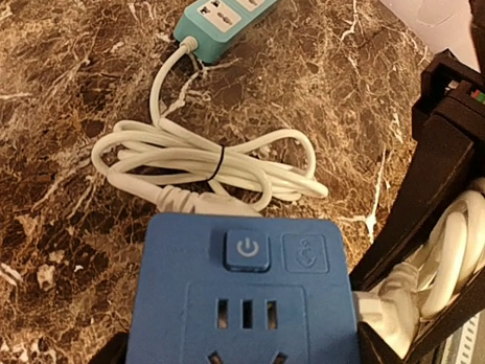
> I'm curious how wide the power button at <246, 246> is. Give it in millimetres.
It measures about 12 mm.
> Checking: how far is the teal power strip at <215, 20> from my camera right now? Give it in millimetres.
It's 300 mm away.
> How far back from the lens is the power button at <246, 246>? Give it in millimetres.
The power button at <246, 246> sits about 96 mm away.
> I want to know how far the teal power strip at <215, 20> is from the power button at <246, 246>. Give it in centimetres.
Straight line: 25.1 cm.
